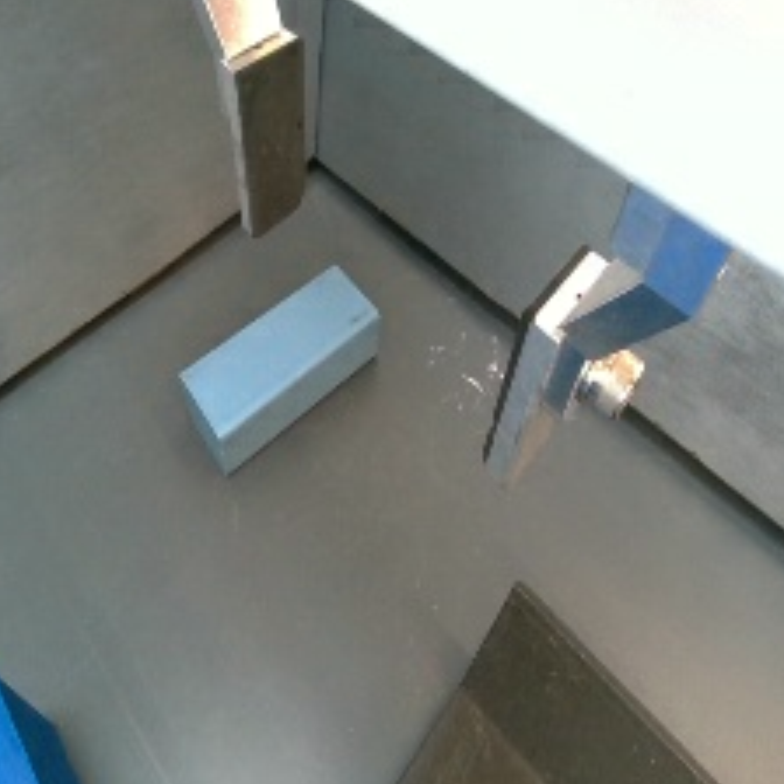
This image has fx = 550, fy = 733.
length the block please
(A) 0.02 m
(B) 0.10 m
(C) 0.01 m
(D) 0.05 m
(B)
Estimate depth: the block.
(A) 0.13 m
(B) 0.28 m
(B)
